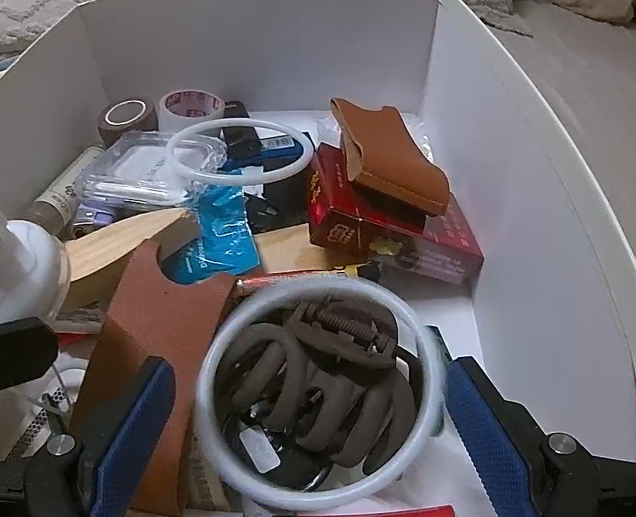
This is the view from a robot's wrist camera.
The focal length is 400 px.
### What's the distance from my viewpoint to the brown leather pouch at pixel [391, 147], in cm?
The depth is 19.5 cm.

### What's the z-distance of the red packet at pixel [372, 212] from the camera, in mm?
Around 173 mm.

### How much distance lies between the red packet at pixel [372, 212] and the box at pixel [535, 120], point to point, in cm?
Roughly 8.0 cm in a straight line.

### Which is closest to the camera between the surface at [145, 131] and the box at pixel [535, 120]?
The box at pixel [535, 120] is nearer the lens.

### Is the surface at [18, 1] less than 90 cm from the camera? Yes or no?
Yes

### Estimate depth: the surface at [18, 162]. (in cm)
It's about 17.5 cm away.

